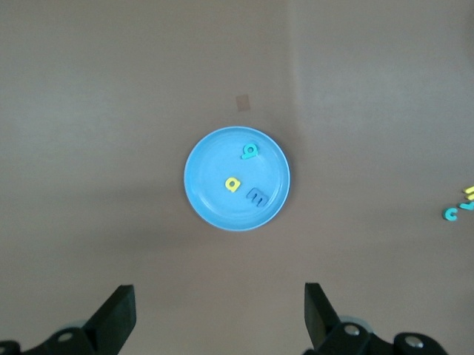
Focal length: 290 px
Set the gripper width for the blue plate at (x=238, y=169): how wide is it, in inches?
Somewhere near 7.7 in.

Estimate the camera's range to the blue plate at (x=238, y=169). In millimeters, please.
Looks like 551 mm.

